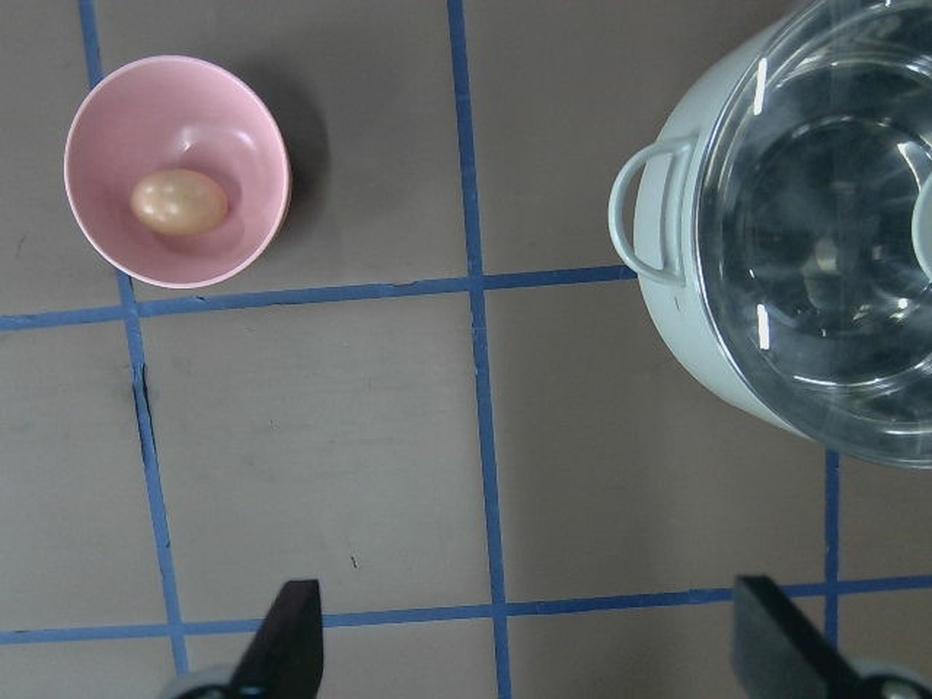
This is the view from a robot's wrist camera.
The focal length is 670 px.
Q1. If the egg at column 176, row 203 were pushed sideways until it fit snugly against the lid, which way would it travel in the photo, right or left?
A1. right

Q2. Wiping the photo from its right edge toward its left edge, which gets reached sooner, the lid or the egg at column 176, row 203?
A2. the lid

